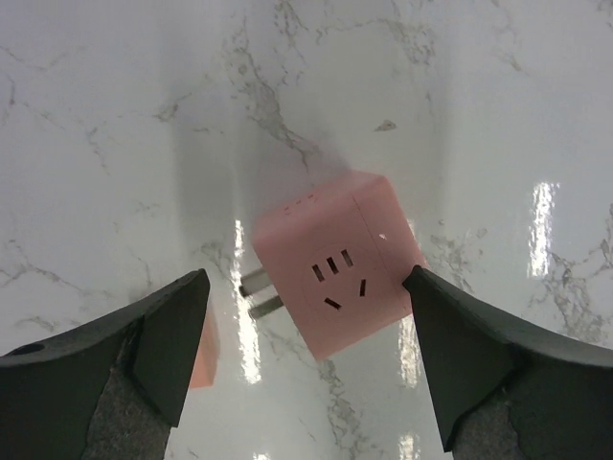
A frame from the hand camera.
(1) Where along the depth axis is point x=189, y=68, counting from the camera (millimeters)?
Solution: 182 millimeters
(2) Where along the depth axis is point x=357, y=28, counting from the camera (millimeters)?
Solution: 185 millimeters
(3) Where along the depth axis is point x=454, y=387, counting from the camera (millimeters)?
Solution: 102 millimeters
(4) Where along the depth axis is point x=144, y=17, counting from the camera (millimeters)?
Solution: 175 millimeters
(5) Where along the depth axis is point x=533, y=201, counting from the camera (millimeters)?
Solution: 214 millimeters
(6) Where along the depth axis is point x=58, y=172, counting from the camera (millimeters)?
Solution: 186 millimeters
